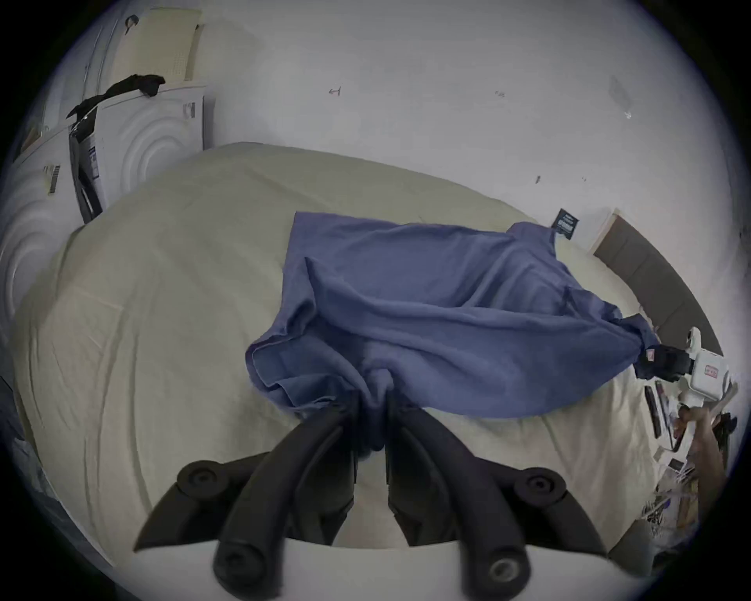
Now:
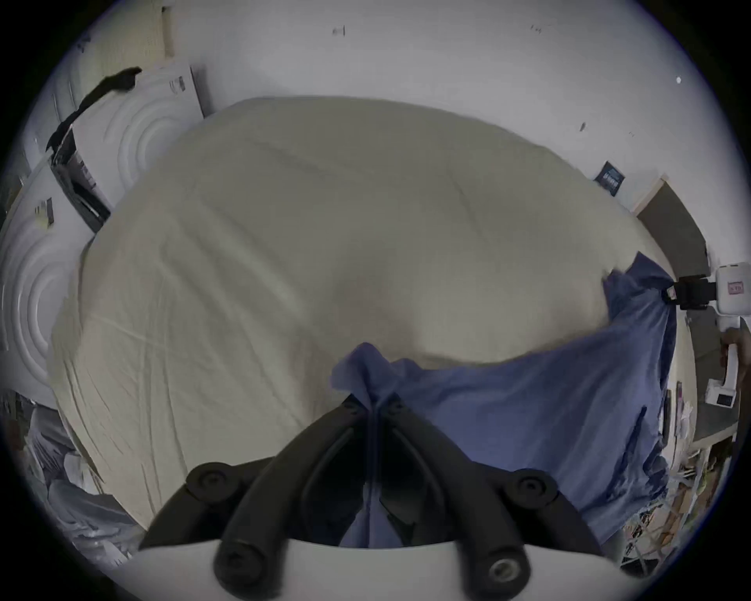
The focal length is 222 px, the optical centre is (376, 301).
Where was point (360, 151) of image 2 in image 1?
[345, 190]
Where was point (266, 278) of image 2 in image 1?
[259, 266]
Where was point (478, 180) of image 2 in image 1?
[443, 218]
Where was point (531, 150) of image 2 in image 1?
[491, 202]
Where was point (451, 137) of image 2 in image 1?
[421, 189]
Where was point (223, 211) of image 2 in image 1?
[223, 216]
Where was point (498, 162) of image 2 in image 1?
[461, 208]
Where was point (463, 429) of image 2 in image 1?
[455, 406]
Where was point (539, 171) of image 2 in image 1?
[497, 217]
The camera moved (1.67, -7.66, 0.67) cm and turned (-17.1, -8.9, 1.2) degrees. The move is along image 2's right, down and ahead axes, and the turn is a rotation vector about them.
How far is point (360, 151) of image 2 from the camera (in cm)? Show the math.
Match in image 1: (345, 190)
Lens distortion: too large to triangulate
Depth ≈ 32.3 cm
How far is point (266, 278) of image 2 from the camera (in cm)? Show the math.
Match in image 1: (259, 266)
Lens distortion: too large to triangulate
Depth ≈ 20.6 cm
